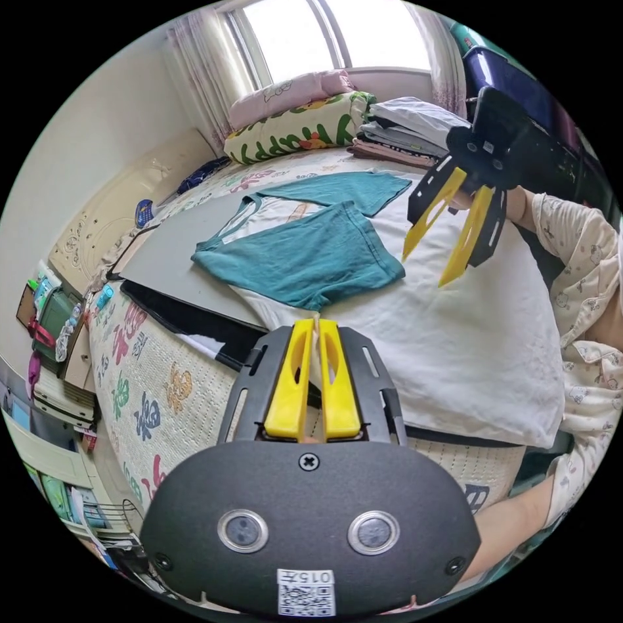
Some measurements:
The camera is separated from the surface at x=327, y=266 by 15.5 inches.
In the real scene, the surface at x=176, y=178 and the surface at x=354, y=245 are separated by 140.3 inches, point to point.
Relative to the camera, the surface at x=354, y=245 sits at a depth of 16.0 inches.
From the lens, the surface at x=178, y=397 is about 13.5 inches away.
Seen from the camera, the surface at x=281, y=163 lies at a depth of 46.7 inches.
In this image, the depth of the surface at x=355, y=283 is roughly 13.8 inches.
